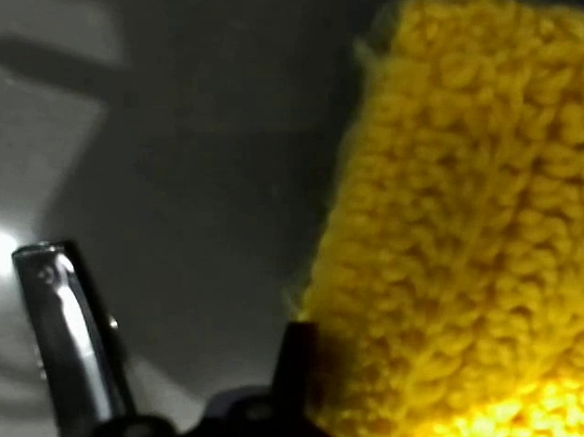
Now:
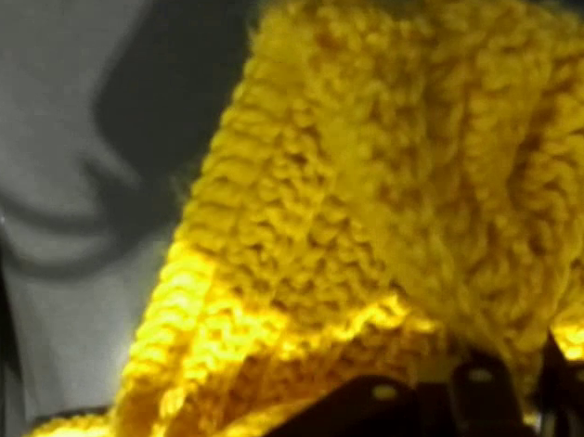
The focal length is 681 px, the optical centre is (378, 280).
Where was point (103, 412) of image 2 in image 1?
out of view
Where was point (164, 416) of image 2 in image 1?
out of view
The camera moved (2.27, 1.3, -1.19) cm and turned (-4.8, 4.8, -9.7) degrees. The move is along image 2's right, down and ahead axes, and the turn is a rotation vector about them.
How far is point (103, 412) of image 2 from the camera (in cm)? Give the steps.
Match in image 1: out of view, so can't triangulate
Depth ~ 21.6 cm
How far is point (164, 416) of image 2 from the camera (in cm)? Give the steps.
Match in image 1: out of view, so can't triangulate
Depth ~ 16.4 cm
